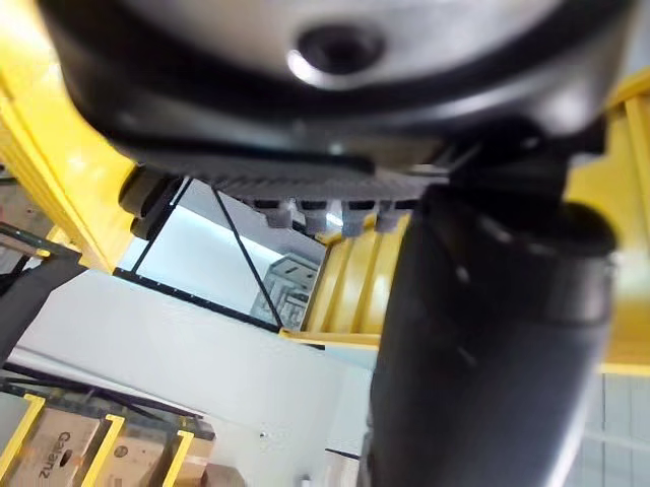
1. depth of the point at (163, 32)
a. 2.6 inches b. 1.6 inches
b.
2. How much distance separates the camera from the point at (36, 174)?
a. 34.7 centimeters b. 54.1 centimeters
a.
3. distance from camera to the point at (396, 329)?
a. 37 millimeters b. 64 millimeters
b.
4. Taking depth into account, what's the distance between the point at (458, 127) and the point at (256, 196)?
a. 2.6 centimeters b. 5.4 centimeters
b.
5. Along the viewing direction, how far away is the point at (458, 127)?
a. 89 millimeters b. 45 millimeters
b.
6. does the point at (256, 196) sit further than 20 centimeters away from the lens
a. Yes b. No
b.
